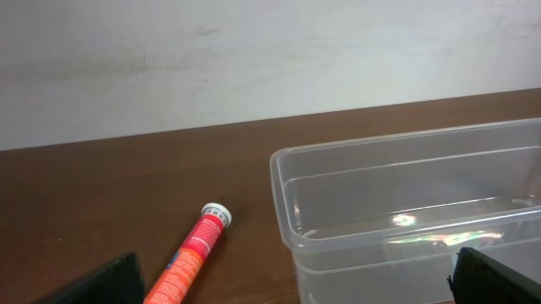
<question>Along the viewing direction, how far away is the container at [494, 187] (centimetres)? Roughly is fine. Just the number.</question>
<answer>37</answer>
<question>how much left or right till im lined up with the container
Answer in centimetres. Roughly is fine.</question>
<answer>right: 23</answer>
